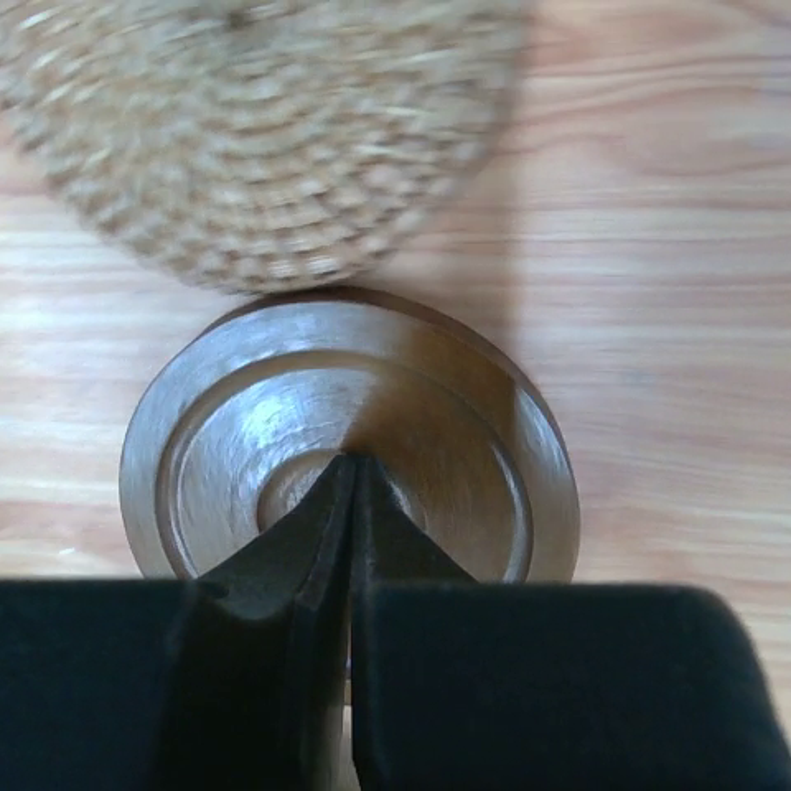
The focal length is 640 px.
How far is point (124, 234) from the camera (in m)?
0.141
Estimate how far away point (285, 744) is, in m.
0.060
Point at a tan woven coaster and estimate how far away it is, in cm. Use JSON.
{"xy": [262, 147], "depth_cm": 12.7}
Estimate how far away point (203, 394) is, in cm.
14.6
